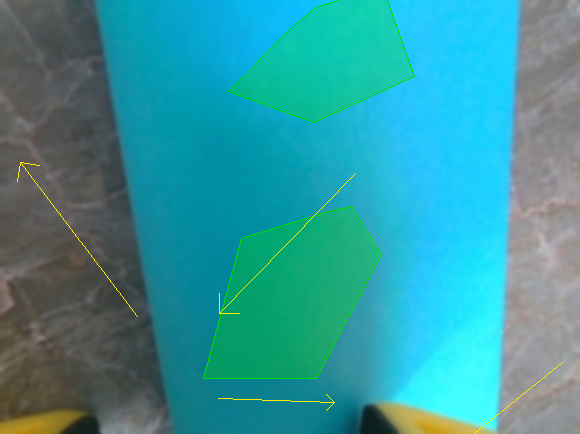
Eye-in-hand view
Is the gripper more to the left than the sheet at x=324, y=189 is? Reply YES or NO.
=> YES.
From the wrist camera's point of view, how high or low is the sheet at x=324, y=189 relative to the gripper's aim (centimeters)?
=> Up 4.1 cm.
